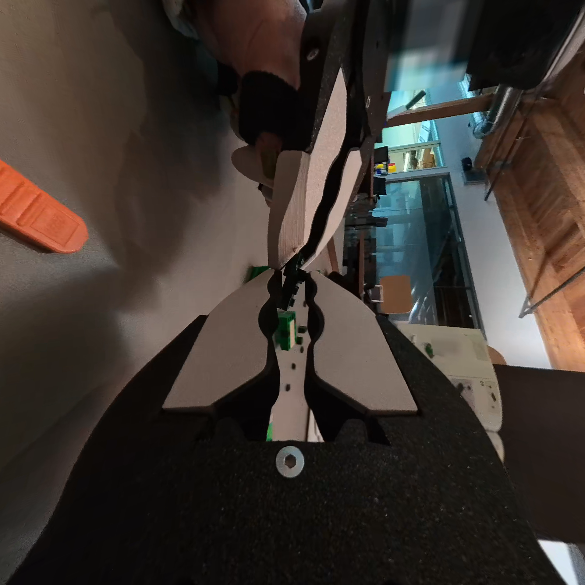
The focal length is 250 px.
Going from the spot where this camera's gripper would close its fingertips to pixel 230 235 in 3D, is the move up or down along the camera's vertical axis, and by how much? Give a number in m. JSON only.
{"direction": "up", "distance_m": 0.036}

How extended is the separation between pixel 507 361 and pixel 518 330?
1.617ft

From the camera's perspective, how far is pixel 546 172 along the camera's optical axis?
3790 mm

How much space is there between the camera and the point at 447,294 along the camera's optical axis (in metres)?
4.089

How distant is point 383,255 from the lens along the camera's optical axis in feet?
15.662

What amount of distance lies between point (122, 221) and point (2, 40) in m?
0.057

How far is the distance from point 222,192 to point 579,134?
17.162 ft

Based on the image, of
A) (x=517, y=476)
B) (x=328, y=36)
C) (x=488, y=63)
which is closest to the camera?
(x=328, y=36)

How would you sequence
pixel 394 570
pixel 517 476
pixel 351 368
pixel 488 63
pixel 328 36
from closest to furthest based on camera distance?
pixel 394 570 → pixel 351 368 → pixel 328 36 → pixel 488 63 → pixel 517 476

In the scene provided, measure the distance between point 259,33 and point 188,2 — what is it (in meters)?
0.046

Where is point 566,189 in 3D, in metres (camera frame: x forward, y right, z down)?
(2.945, 3.288, -1.241)

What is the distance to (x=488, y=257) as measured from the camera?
4097 millimetres

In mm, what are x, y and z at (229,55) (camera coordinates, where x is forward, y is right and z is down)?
(131, -34, -127)

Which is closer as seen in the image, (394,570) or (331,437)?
(394,570)

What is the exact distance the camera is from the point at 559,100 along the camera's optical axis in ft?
11.467

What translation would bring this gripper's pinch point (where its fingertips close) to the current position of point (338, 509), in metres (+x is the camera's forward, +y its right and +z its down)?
(-0.100, 0.008, 0.048)

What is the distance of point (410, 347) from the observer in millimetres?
81

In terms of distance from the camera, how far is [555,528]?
420 mm

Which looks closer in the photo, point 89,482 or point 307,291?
point 89,482

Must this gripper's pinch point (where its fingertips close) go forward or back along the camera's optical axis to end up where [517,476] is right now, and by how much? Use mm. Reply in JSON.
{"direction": "forward", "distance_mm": 293}

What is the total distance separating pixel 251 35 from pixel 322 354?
6.02 inches

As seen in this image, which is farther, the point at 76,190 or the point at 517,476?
the point at 517,476

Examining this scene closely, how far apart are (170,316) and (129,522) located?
0.349 ft

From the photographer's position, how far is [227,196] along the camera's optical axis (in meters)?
0.190

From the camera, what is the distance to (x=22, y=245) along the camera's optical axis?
0.078 m

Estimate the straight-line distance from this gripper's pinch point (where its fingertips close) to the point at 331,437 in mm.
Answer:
523

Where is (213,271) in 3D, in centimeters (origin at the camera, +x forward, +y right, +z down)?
(17.4, -5.6, -1.5)
